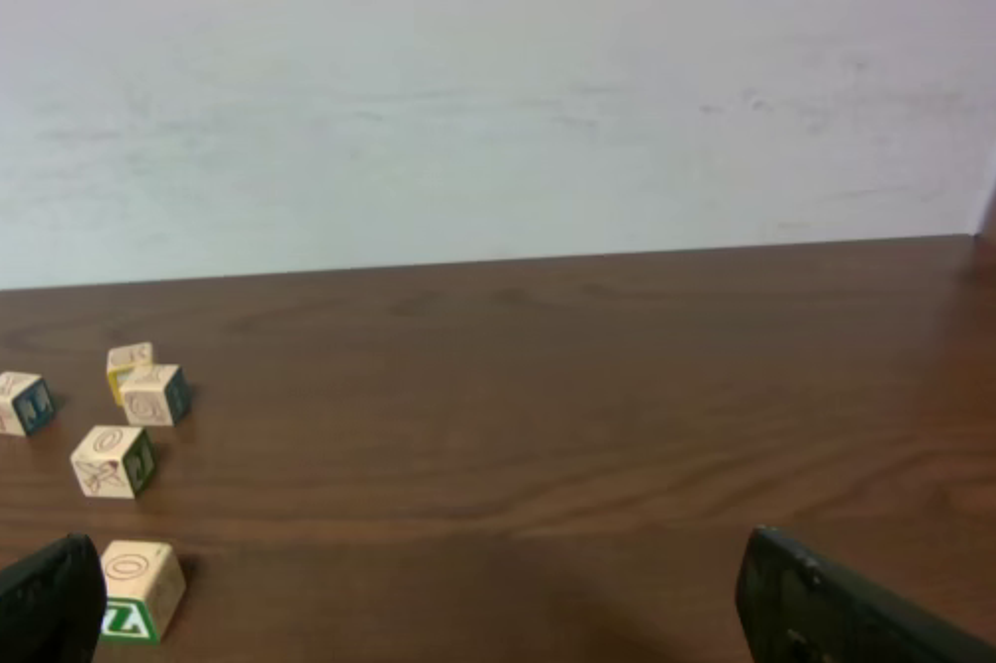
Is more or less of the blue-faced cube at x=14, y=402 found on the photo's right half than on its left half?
less
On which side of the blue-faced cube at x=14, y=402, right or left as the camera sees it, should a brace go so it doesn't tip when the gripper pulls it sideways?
right
